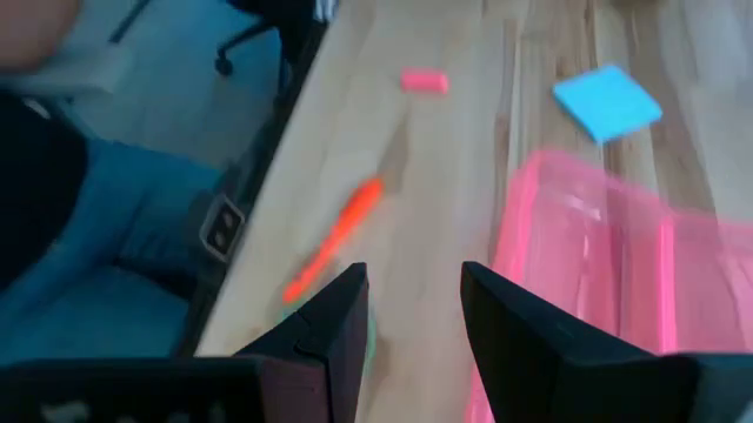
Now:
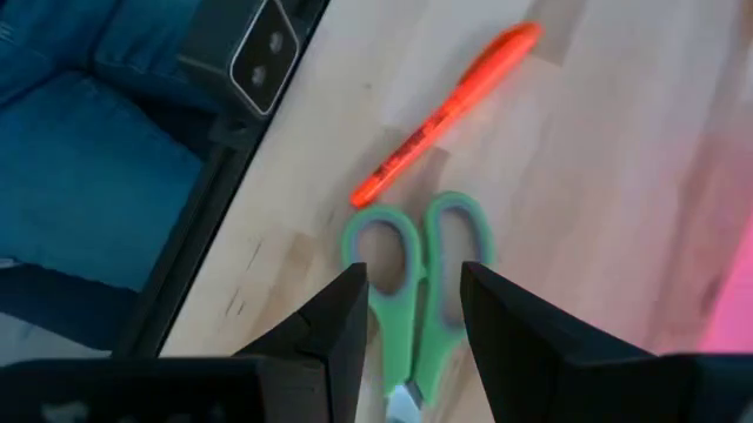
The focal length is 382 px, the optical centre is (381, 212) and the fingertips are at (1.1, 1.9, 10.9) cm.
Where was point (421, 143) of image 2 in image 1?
[321, 255]
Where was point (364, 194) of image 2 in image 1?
[289, 293]
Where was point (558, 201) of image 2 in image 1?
[409, 275]
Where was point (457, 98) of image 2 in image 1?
[337, 226]
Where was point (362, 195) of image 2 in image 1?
[288, 294]
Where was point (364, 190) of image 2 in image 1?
[289, 292]
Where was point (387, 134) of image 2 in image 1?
[301, 256]
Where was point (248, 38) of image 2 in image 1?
[211, 221]
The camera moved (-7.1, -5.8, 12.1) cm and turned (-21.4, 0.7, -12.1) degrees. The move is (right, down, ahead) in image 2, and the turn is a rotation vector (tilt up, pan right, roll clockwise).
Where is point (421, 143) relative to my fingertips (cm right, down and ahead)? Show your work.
Match in image 1: (321, 255)
Lens distortion: small
Without the rotation = (321, 255) rotated by (21.4, -0.7, 12.1) degrees = (322, 96)
Parallax in x = 322 - 421 = -99 px
Pixels from centre = 322 - 381 = -59 px
Depth = (focal length * move right - pixels from centre * move ahead) / parallax = (382 * (-7.1) - (-59) * 12.1) / (-99) = (-2712.2 - (-713.9)) / (-99) = -1998.3 / (-99) = 20.2 cm
Right of the camera = (x - centre x) * depth / focal length = (421 - 381) * 20.2 / 382 = 2.1 cm
Down from the camera = (y - centre y) * depth / focal length = (143 - 212) * 20.2 / 382 = -3.6 cm
From the fingertips = (right, down, depth) - fingertips = (2.1, -3.6, 20.2) - (1.1, 1.9, 10.9) = (1.0, -5.5, 9.3) cm
If I closed now, would that point be between the fingertips? no
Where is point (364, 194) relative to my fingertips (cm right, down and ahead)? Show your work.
Match in image 1: (289, 293)
Lens distortion: small
Without the rotation = (289, 293) rotated by (21.4, -0.7, 12.1) degrees = (284, 128)
Parallax in x = 284 - 364 = -80 px
Pixels from centre = 284 - 381 = -97 px
Depth = (focal length * move right - pixels from centre * move ahead) / parallax = (382 * (-7.1) - (-97) * 12.1) / (-80) = (-2712.2 - (-1173.7)) / (-80) = -1538.5 / (-80) = 19.2 cm
Right of the camera = (x - centre x) * depth / focal length = (364 - 381) * 19.2 / 382 = -0.9 cm
Down from the camera = (y - centre y) * depth / focal length = (194 - 212) * 19.2 / 382 = -0.9 cm
From the fingertips = (right, down, depth) - fingertips = (-0.9, -0.9, 19.2) - (1.1, 1.9, 10.9) = (-2.0, -2.8, 8.3) cm
If I closed now, would that point be between the fingertips? no
